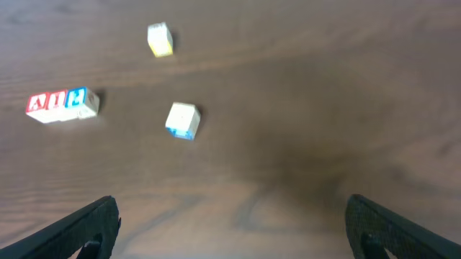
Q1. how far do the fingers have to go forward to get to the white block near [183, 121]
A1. 187 mm.

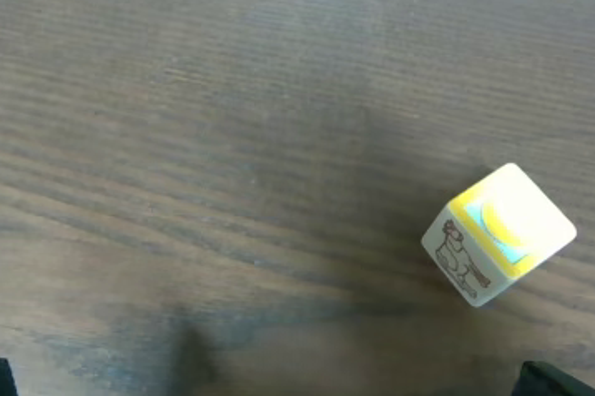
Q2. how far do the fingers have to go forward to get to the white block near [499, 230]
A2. 71 mm.

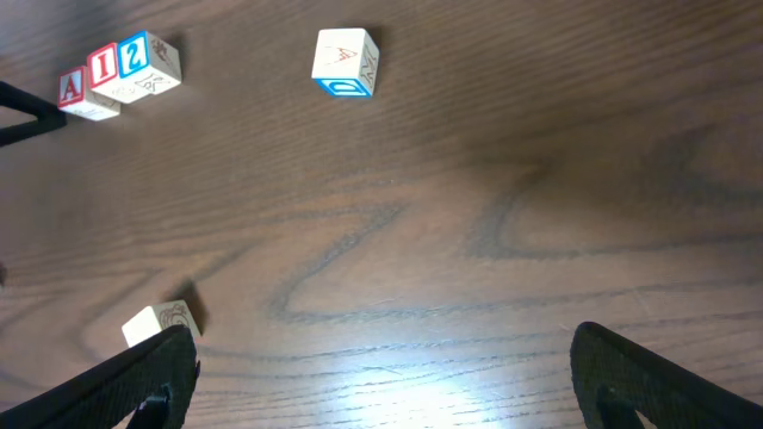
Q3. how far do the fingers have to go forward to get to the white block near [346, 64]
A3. 166 mm.

